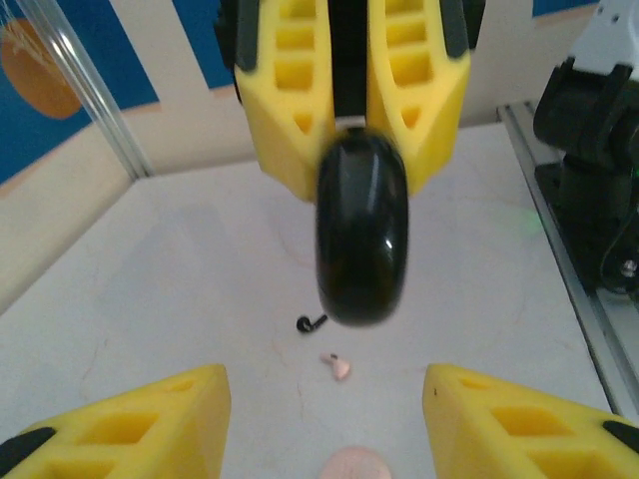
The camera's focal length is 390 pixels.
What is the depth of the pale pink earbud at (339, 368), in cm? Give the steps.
Real size ~ 2.3 cm
Opposite edges: (330, 354), (346, 377)
Apparent size = sqrt((346 - 330)**2 + (377 - 354)**2) = 28 px
Distance from the camera = focal length * real size / apparent size = 390 * 2.3 / 28 = 32.0 cm
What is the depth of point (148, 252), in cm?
57.5
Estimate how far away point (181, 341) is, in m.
0.416
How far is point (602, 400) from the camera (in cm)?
26.6
